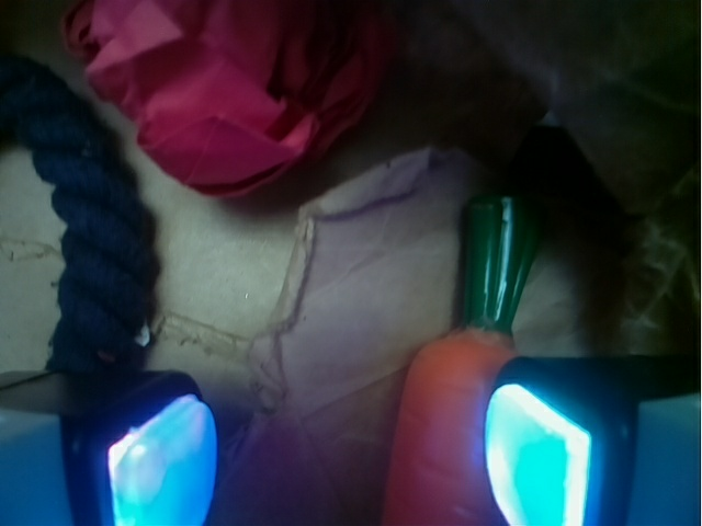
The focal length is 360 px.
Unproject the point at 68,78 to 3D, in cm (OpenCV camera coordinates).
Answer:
(-6.9, -4.9, 8.7)

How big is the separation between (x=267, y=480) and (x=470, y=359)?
0.058 metres

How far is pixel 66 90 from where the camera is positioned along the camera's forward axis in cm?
7.4

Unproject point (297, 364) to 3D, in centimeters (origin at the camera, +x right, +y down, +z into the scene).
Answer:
(-0.9, 2.4, 8.9)

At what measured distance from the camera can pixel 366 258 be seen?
9.1 cm

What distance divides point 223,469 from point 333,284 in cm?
5.4

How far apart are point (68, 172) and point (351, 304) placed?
0.069 m

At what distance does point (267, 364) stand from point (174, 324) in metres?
0.025

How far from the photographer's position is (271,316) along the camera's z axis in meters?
0.090

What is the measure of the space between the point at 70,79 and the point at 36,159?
2.9 cm

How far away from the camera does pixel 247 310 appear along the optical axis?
0.090 m

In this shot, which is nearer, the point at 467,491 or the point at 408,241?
the point at 467,491

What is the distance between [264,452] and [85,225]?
6.7 centimetres

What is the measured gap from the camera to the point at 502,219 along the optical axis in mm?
83

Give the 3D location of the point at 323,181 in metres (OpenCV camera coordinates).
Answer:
(-0.003, -0.022, 0.093)

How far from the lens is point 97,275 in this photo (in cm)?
7.2

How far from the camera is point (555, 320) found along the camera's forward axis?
0.298 feet

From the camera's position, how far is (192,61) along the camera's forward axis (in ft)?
0.164

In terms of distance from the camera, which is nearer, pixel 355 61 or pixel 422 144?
pixel 355 61

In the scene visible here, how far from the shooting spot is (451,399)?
7.5 cm
